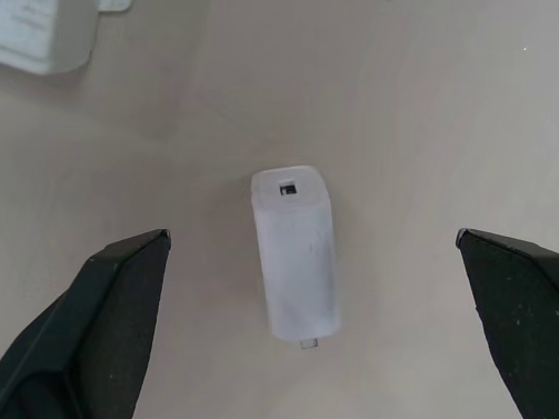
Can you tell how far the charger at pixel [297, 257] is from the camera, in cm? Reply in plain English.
13.0 cm or so.
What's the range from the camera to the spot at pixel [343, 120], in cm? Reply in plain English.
Close to 15.0 cm.
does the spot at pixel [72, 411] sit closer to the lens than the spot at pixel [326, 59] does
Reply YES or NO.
YES
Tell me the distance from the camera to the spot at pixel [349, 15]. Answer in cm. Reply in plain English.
It's 13.7 cm away.
